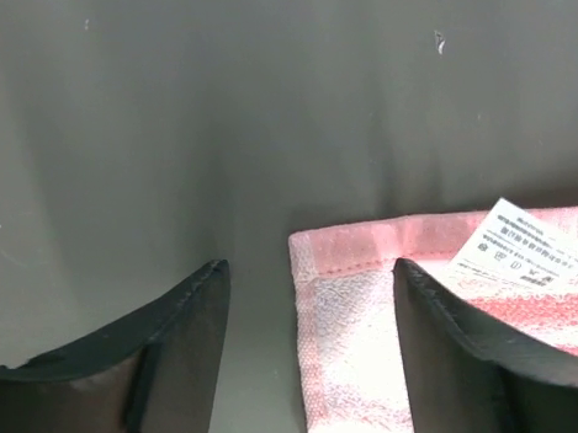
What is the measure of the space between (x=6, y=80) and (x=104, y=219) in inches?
1.76

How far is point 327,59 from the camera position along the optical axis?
0.145 metres

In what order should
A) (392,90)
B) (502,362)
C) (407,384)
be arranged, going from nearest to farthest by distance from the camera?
(502,362)
(407,384)
(392,90)

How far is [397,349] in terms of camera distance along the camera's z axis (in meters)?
0.165

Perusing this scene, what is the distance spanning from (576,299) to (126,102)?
0.158 meters

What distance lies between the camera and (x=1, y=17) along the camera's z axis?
0.126m

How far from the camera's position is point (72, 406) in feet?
0.182

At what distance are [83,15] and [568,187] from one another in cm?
17.0

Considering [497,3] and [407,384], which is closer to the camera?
[407,384]

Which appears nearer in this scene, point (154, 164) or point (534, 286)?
point (154, 164)

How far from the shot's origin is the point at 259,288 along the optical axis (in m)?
0.156

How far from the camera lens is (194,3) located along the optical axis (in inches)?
5.30

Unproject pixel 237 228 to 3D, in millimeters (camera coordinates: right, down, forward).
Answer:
(-16, 4, 150)

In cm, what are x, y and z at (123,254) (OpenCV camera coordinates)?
(-4.9, 1.1, 14.5)

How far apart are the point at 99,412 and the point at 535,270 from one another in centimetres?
14.5

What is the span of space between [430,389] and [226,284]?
0.067 meters

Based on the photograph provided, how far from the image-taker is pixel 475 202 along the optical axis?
6.52 inches

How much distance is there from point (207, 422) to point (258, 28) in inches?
4.28

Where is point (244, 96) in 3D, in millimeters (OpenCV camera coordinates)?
(-13, -36, 143)

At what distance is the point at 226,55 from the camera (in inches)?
5.48

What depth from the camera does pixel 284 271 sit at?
0.156 metres

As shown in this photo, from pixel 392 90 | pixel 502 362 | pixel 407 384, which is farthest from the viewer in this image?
pixel 392 90

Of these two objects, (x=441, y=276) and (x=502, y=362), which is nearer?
(x=502, y=362)
